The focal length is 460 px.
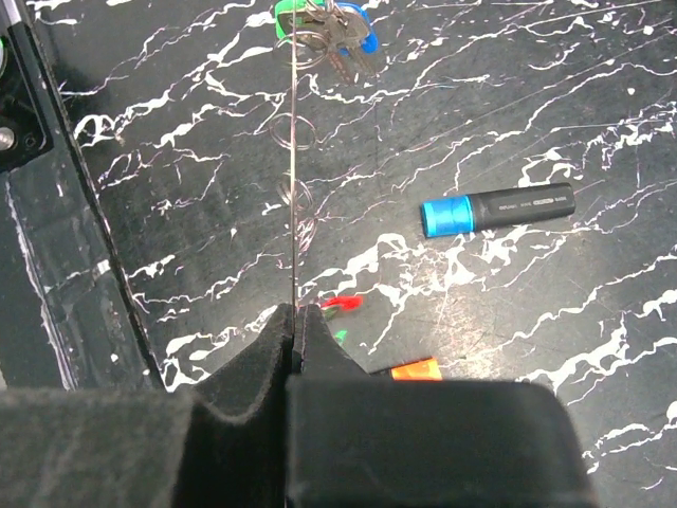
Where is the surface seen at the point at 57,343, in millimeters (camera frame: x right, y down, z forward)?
(-229, 73, 362)

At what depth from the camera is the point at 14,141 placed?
0.380 meters

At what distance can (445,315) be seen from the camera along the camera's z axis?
33.7 centimetres

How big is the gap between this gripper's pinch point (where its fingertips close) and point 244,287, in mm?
213

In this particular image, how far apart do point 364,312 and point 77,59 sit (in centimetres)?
32.8

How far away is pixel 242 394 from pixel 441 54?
0.349 m

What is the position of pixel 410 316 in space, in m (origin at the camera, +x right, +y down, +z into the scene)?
(0.053, 0.046, 0.339)

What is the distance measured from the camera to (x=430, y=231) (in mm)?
331

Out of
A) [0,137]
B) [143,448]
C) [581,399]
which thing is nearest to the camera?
[143,448]

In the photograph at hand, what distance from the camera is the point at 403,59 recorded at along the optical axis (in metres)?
0.362

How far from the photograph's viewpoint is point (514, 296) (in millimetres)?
334

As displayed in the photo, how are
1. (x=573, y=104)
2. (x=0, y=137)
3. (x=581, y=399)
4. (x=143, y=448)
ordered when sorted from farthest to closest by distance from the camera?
(x=0, y=137) > (x=573, y=104) > (x=581, y=399) > (x=143, y=448)

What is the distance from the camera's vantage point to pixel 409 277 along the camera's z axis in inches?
13.48

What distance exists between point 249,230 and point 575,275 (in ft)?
0.798

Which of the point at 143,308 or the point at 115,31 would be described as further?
the point at 115,31

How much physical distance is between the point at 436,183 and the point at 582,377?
0.171 m

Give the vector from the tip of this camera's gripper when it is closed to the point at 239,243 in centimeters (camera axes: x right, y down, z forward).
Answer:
(-6.4, -2.7, 20.9)

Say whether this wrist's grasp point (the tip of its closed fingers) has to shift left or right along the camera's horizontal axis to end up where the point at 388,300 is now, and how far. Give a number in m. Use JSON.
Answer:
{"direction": "right", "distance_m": 0.050}

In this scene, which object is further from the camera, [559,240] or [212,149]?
[212,149]

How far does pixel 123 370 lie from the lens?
13.98 inches

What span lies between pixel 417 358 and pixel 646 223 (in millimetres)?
189

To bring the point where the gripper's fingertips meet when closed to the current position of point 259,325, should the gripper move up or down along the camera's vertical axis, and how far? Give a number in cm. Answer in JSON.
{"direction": "down", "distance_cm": 3.5}

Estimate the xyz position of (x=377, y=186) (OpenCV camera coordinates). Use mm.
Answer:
(29, -51, 352)

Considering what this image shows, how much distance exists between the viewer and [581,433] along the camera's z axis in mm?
320

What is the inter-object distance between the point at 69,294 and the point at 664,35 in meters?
0.501

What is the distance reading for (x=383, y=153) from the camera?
355mm
